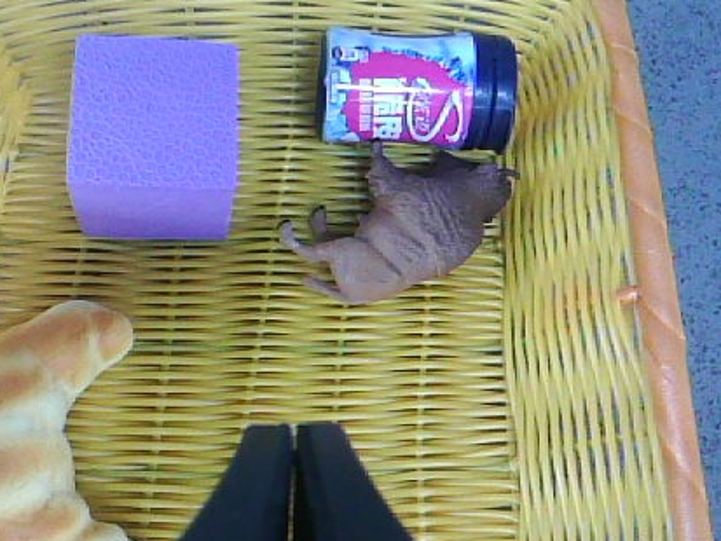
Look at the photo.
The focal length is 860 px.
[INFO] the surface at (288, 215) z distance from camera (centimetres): 36.7
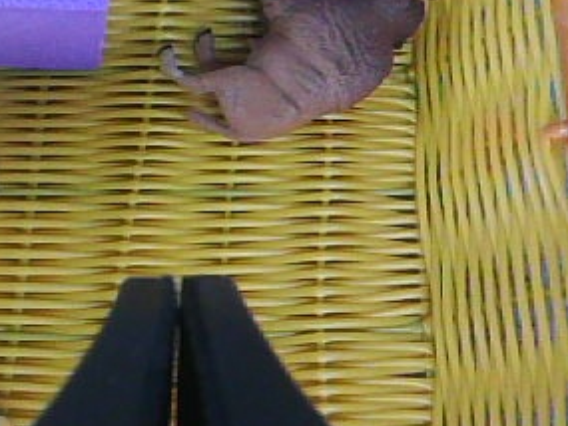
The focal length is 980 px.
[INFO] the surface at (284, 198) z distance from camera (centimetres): 35.0
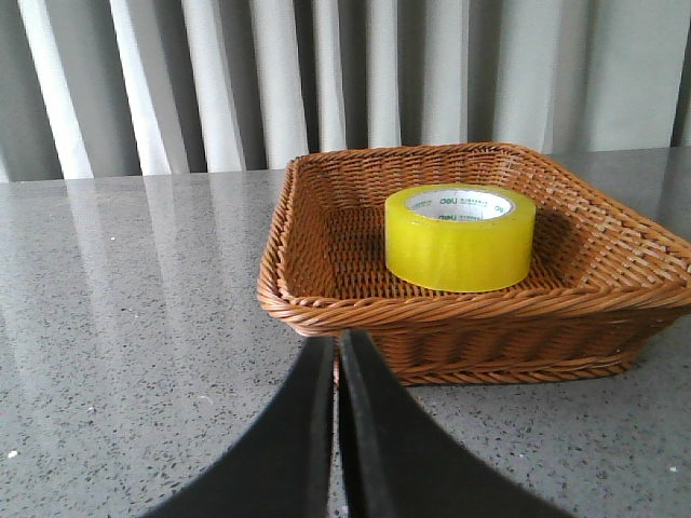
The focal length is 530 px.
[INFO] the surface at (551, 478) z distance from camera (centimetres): 23.9
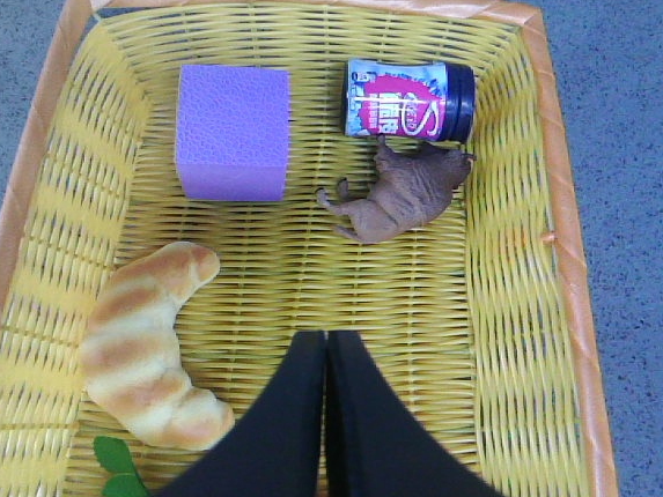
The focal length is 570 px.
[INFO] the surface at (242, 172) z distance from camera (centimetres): 31.1
